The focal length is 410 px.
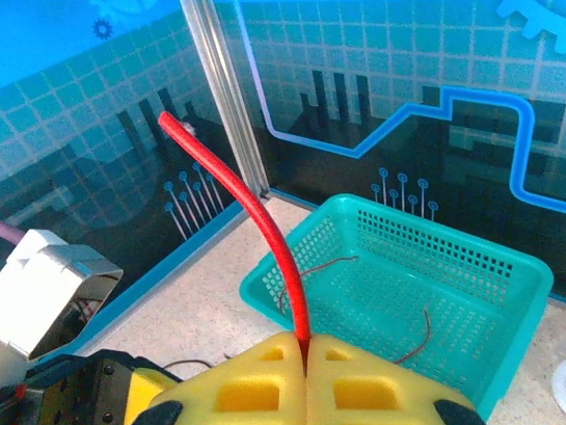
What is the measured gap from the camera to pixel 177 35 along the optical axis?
0.72 m

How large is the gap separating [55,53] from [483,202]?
2.175 ft

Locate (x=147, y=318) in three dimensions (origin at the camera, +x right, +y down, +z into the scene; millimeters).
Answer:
(-237, 187, 728)

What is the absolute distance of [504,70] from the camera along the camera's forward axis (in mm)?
460

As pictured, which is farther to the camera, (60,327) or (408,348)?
(408,348)

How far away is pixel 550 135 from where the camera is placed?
468mm

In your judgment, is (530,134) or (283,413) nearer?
(283,413)

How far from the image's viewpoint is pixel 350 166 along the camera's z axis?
2.417 feet

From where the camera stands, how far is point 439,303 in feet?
2.00

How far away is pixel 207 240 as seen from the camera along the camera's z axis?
88.9 centimetres

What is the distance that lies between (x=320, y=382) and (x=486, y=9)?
0.50m

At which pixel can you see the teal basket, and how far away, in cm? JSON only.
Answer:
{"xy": [439, 234], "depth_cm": 58.7}

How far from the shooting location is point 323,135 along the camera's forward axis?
0.74 meters

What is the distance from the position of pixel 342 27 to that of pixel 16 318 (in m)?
0.55

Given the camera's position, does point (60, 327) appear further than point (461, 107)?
No

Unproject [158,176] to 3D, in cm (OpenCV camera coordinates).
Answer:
(-23.6, -6.9, 78.1)

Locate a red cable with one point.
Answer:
(259, 213)

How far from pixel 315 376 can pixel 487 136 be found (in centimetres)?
53.9

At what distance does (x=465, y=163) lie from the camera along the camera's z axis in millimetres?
569
